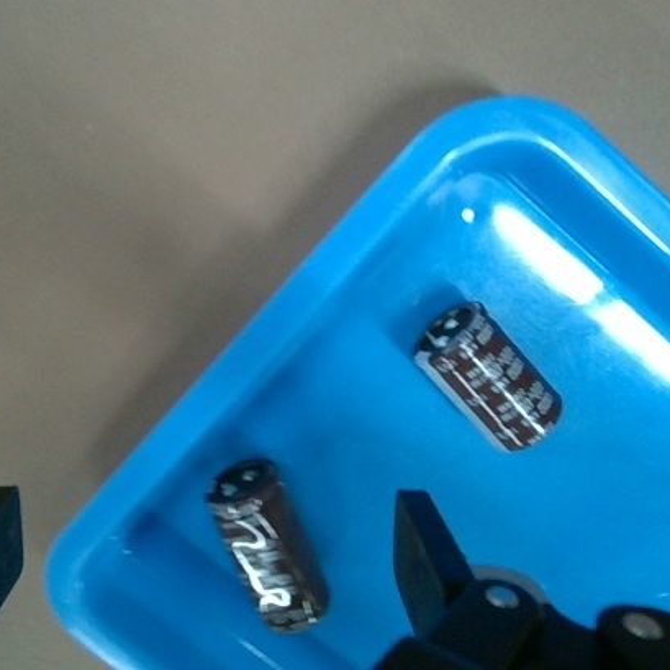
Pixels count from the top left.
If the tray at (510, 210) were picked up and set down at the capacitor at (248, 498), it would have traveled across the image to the left.
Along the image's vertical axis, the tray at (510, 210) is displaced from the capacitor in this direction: up.
